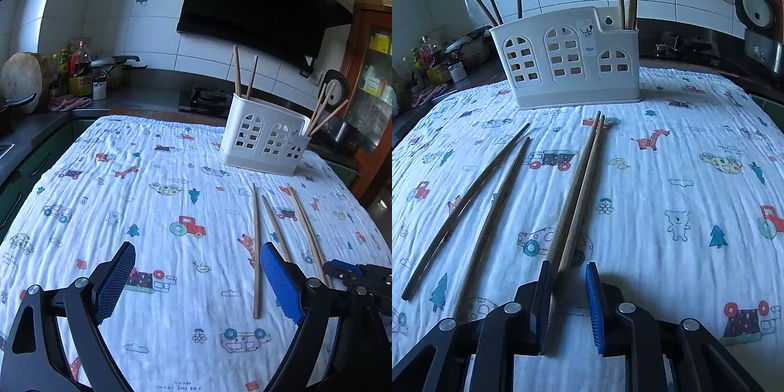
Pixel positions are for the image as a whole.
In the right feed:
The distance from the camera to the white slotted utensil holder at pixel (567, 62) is 24.3 centimetres.
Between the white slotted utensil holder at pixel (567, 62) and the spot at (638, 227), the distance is 22.8 centimetres.
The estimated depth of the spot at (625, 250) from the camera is 13.7 centimetres.
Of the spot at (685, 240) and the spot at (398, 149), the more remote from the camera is the spot at (398, 149).
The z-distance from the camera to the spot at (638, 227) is 14.8 centimetres.
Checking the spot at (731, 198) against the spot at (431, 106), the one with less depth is the spot at (731, 198).
